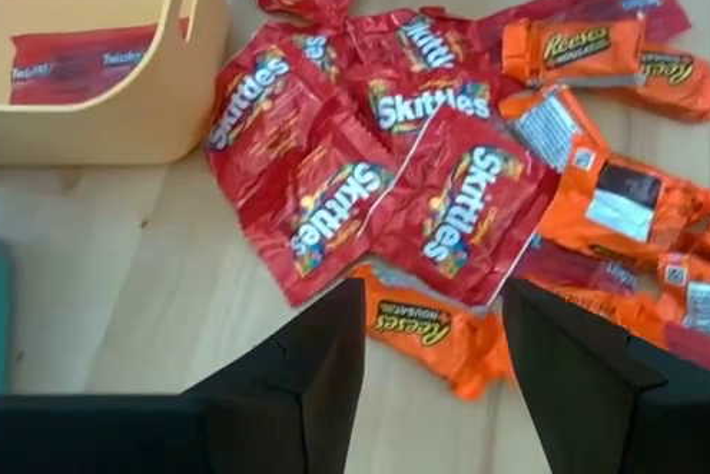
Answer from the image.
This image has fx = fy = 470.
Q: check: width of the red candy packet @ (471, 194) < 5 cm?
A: No.
